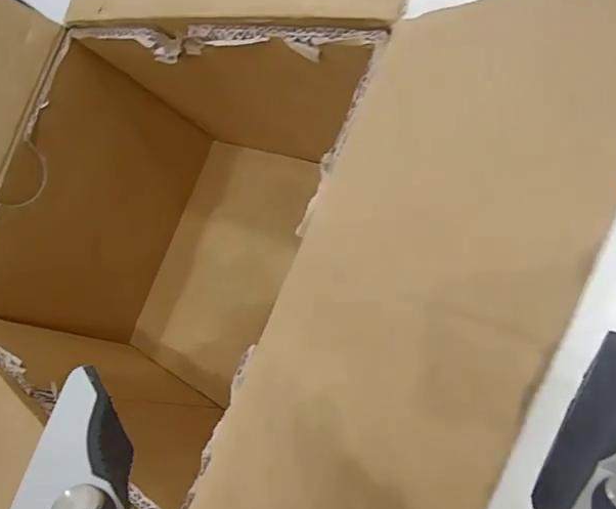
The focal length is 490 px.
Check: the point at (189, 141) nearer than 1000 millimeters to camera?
yes
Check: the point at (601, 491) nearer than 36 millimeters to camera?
no
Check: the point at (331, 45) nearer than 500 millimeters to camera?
yes
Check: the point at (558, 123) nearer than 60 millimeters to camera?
no
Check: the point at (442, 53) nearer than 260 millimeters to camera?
yes
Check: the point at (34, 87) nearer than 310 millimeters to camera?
no
